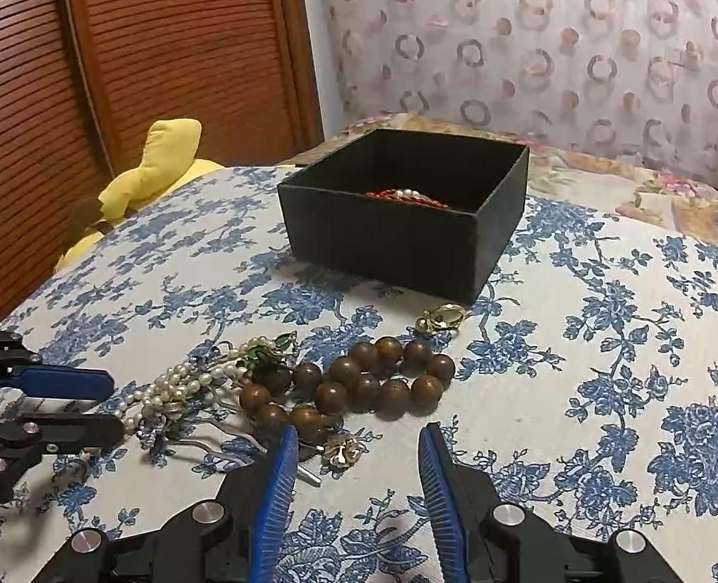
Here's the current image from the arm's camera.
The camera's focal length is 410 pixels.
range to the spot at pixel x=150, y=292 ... 0.28m
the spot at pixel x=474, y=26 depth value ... 1.67m
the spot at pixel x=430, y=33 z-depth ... 1.79m
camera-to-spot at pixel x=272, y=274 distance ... 0.27m
